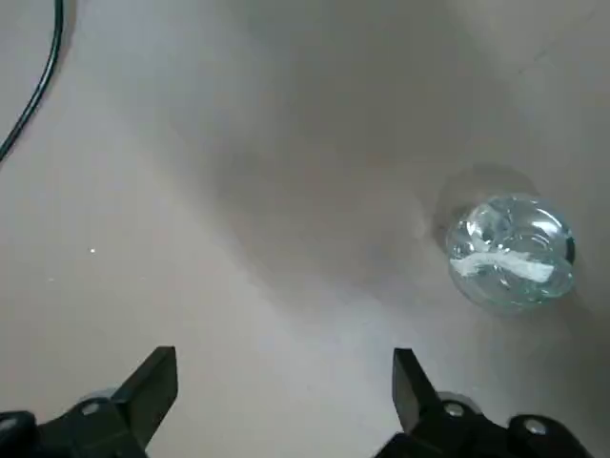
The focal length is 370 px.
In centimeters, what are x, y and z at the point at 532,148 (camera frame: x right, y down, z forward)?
(16.3, -6.2, 26.5)

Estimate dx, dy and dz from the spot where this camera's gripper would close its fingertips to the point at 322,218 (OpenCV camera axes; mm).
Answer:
(21, -63, 131)

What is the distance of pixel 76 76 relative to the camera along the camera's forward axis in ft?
0.919

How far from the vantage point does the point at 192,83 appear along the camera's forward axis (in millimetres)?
274

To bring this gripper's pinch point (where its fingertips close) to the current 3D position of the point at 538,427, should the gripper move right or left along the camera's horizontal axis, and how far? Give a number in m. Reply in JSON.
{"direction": "right", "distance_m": 0.064}

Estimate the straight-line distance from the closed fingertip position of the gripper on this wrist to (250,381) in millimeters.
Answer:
187

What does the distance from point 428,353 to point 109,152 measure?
0.304 meters

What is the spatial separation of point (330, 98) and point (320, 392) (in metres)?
0.240

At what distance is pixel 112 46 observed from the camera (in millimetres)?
274

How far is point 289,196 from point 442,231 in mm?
121

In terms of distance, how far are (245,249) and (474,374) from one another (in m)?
0.215

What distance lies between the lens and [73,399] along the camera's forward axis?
34.0 cm

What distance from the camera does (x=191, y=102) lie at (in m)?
0.277

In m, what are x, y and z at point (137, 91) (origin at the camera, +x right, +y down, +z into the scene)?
(-0.128, -0.109, 0.279)

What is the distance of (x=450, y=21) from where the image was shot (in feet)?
0.829

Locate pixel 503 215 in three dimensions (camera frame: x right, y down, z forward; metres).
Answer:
(0.134, -0.013, 0.250)

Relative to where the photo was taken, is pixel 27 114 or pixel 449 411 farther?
pixel 27 114

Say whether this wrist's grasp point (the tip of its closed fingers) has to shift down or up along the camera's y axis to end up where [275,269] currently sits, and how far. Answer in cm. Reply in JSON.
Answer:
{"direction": "up", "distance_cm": 2.2}

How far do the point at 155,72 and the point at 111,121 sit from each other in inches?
2.05

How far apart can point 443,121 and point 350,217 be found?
3.80 inches

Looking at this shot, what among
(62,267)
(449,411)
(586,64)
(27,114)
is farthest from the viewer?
(62,267)

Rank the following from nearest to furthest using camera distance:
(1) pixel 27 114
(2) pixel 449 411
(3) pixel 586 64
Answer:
(2) pixel 449 411
(3) pixel 586 64
(1) pixel 27 114

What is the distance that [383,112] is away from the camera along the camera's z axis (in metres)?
0.268

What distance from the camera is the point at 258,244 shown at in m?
0.295

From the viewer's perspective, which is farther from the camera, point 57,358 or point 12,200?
point 57,358

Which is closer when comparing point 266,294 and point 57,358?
point 266,294

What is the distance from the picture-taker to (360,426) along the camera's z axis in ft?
1.056
